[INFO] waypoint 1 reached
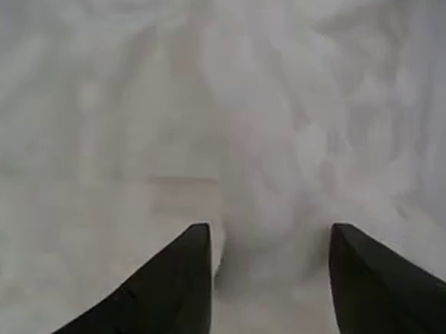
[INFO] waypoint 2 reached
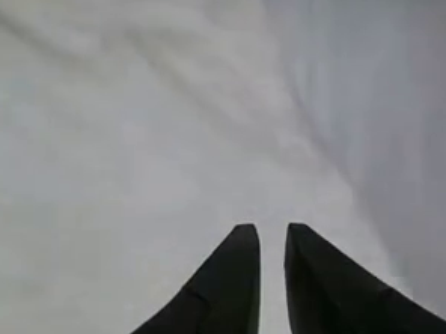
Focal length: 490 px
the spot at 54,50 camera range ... 297 mm
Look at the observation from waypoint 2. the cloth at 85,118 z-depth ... 298 mm
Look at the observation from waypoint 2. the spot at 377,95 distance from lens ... 320 mm
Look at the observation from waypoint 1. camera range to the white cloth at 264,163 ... 175 mm
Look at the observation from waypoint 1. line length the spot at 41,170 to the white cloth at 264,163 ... 82 mm
